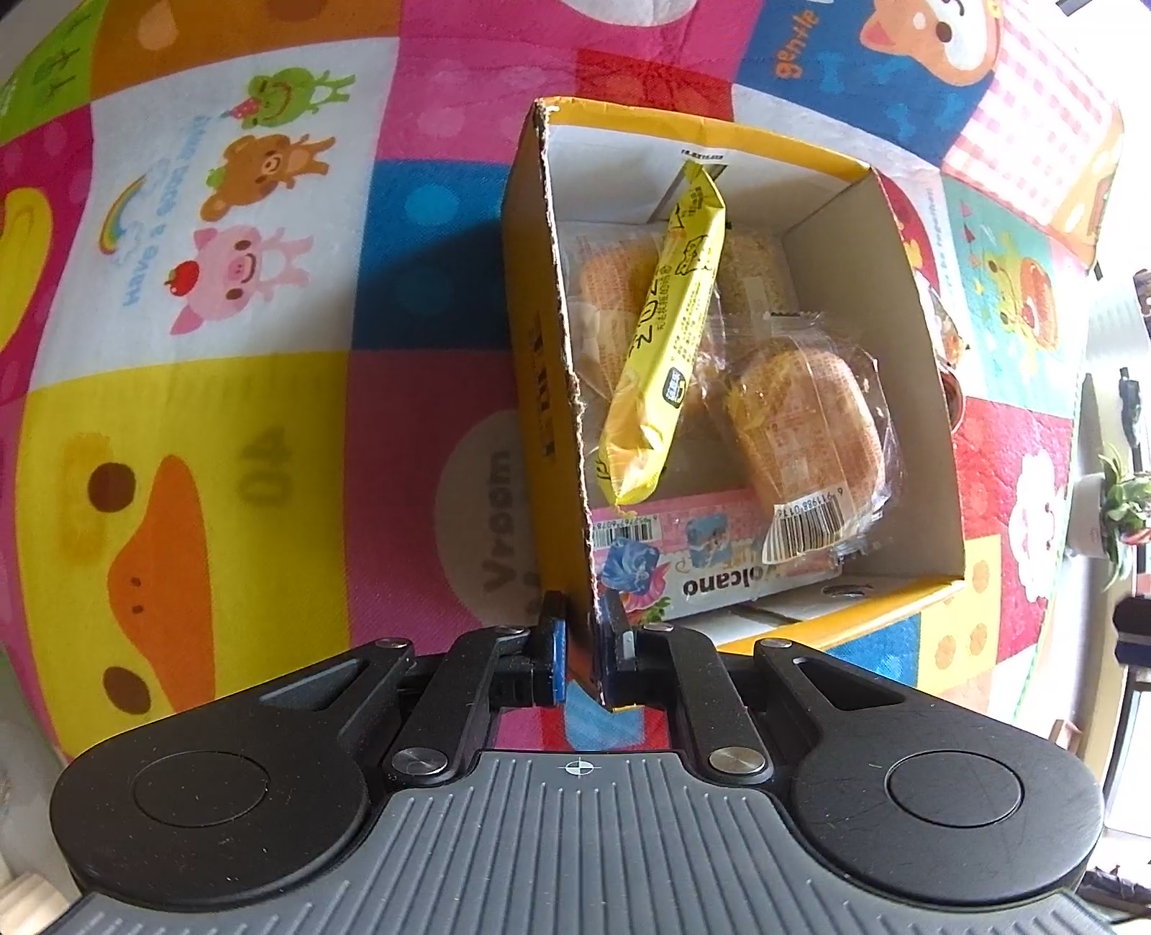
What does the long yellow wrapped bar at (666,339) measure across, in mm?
21 millimetres.
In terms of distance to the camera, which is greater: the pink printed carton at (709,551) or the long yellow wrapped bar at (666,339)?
The pink printed carton.
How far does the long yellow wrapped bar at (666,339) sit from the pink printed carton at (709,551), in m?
0.083 metres.
